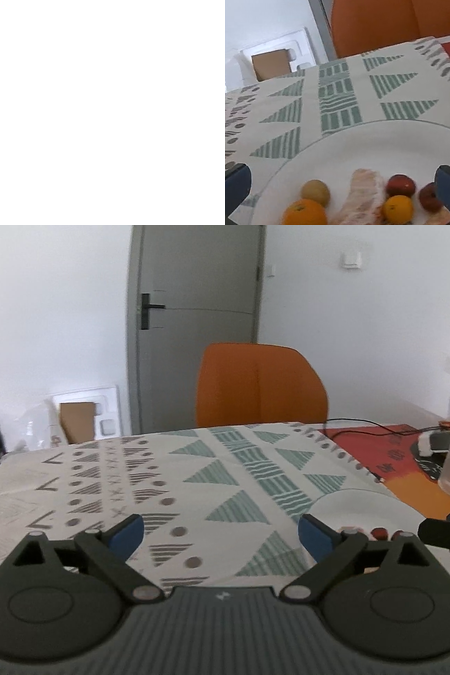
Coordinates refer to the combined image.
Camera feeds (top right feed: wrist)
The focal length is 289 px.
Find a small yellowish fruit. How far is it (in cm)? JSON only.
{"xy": [316, 190], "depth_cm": 25.4}
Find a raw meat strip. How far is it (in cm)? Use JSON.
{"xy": [361, 199], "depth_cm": 23.7}
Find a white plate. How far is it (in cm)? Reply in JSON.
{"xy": [391, 130], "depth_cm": 28.8}
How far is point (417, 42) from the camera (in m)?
0.55
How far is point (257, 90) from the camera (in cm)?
57.6
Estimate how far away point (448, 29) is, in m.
0.76
